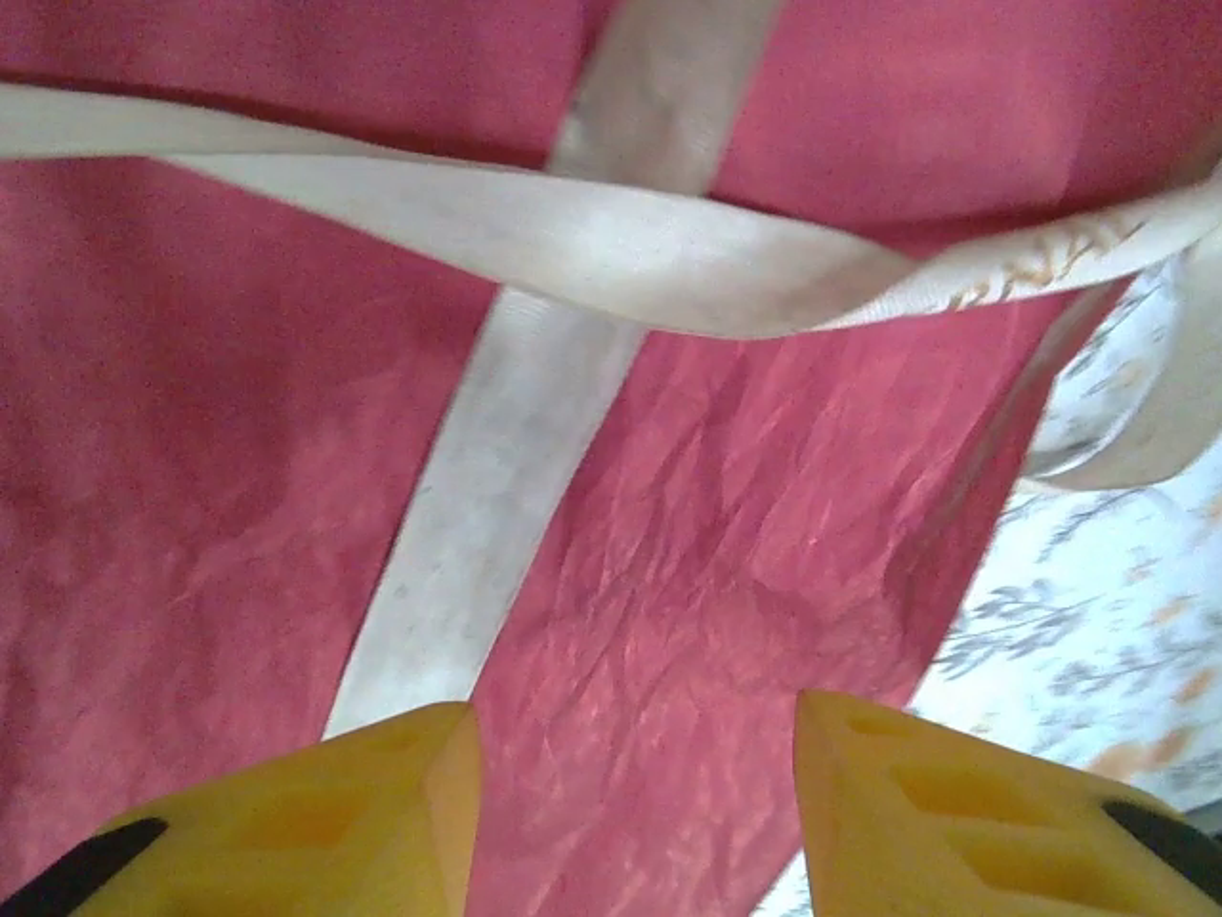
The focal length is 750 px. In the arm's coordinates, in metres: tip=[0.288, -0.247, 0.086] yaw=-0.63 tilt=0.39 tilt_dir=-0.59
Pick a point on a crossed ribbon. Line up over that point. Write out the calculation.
Crossed ribbon: at (631, 239)
Spot straight below the gripper: (521, 539)
Gap right in the image ≈ 0.016 m
Gap up in the image ≈ 0.054 m
Image right, in the arm's axes = (cos(yaw), sin(yaw)) = (cos(-0.63), sin(-0.63)) = (0.808, -0.589)
Image up, in the arm's axes = (-sin(yaw), cos(yaw)) = (0.589, 0.808)
Move = gap right × image right + gap up × image up = 0.016 × (0.808, -0.589) + 0.054 × (0.589, 0.808) = (0.045, 0.034) m
New position = tip + move = (0.288, -0.247) + (0.045, 0.034) = (0.333, -0.213) m
Distance to move = √(0.045² + 0.034²) = 0.056 m
Lined up before moving (within 0.02 m)? 0.056 ≥ 0.02, so no
